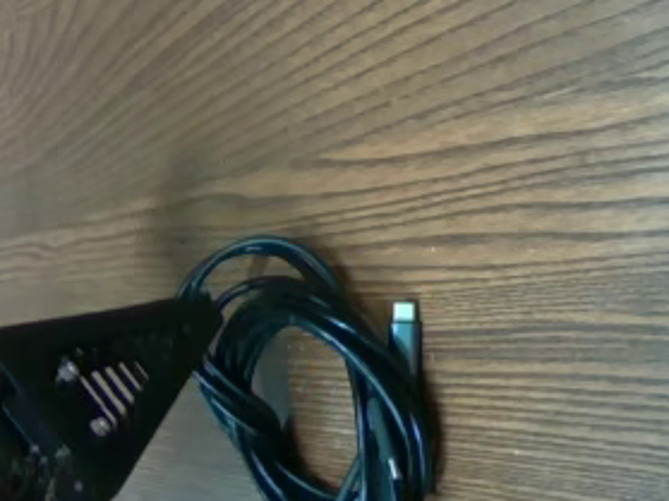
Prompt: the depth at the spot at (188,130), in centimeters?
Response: 38 cm

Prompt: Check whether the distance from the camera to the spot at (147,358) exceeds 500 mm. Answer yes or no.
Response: no

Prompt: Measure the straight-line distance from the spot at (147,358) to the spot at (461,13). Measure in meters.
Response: 0.17 m

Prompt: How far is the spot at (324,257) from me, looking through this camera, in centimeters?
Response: 32 cm

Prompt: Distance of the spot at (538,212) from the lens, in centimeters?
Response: 25 cm

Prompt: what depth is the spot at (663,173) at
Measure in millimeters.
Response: 213 mm

